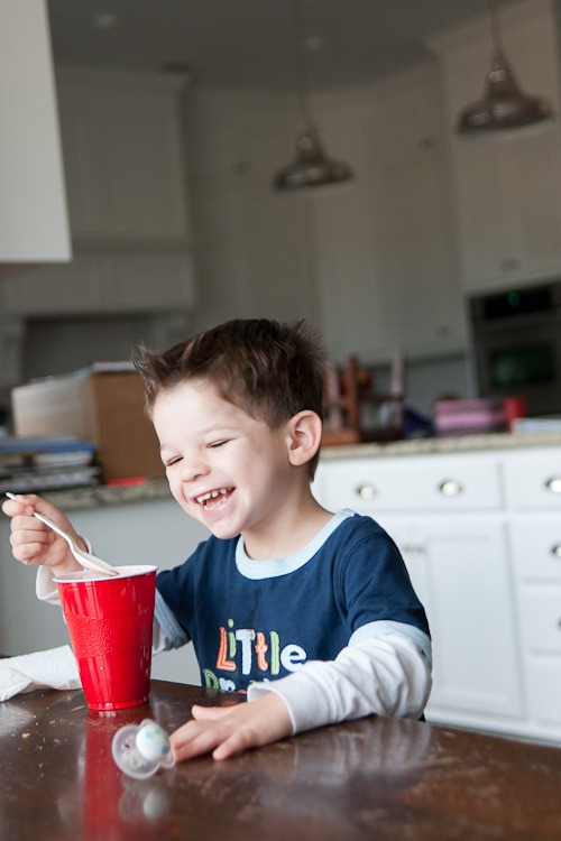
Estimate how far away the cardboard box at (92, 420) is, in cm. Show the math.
Edge pixels: (14, 428), (153, 429)
Physical size: about 26.7 cm
Size in the image = sqrt((153 - 14)^2 + (429 - 428)^2) = 139 px
Focal length: about 1080 px
Distance from the camera = focal length * physical size / size in the image = 1080 * 26.7 / 139 = 207.5 cm
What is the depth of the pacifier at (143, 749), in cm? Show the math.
Edge pixels: (112, 758), (170, 742)
Physical size: about 3.5 cm
Size in the image = sqrt((170 - 112)^2 + (758 - 742)^2) = 60 px
Distance from the camera = focal length * physical size / size in the image = 1080 * 3.5 / 60 = 63.0 cm
